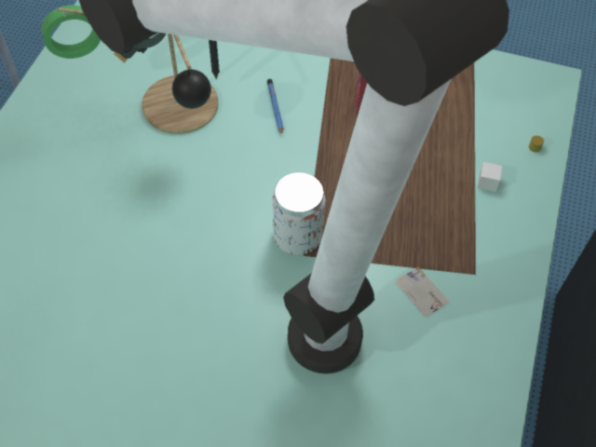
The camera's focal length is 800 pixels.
**Question:** How far away from the viewer does the ball seen at (191,88) sit?
**Answer:** 1.37 m

**Question:** Distance, the block seen at (489,176) to the ball seen at (191,88)?
**Answer:** 0.57 m

**Question:** Could you work out the distance between pixel (195,175) and the card seen at (422,291)?
**Answer:** 0.48 m

